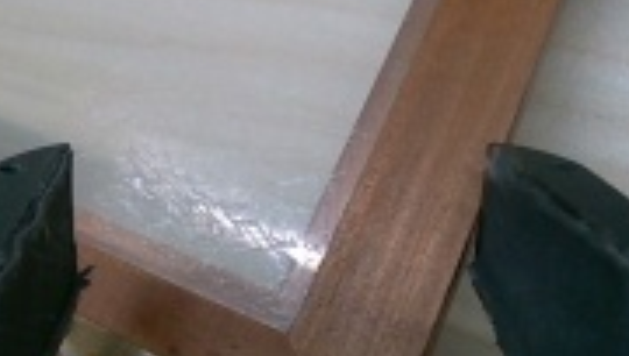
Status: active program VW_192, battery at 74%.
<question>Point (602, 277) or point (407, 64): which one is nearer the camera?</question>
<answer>Point (602, 277)</answer>
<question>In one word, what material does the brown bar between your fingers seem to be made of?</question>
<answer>Wood</answer>
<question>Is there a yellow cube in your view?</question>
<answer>No, I don't see a yellow cube.</answer>
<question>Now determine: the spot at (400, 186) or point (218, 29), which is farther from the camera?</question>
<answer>Point (218, 29)</answer>
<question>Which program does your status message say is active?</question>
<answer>The active program is VW_192.</answer>
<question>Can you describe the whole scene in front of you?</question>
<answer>My two dark fingers are at the left and right edges of the view, apart from each other. Between them is the corner of a brown frame with a clear, shiny sheet inside it that catches the light. A pale surface with faint streaks shows through the sheet and beyond the frame.</answer>
